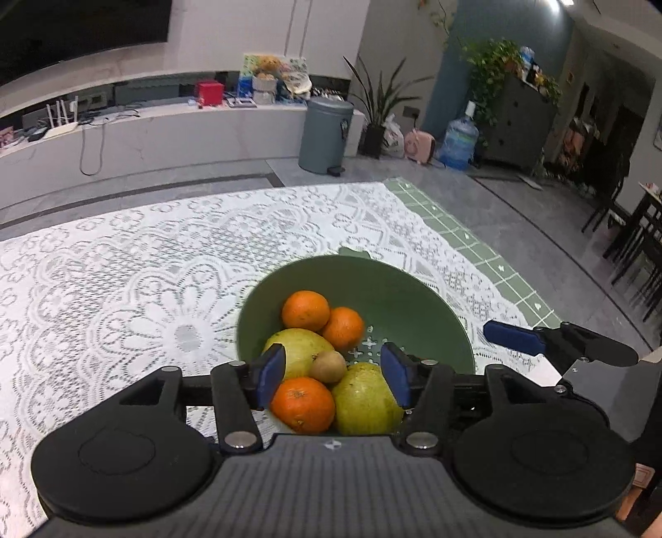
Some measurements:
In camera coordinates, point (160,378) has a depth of 8.7 centimetres.
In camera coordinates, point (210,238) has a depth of 42.0 centimetres.
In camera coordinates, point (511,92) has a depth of 204.9 centimetres.
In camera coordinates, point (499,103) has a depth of 211.0 centimetres.
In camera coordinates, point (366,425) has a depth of 20.9 centimetres.
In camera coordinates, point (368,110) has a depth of 186.7 centimetres.
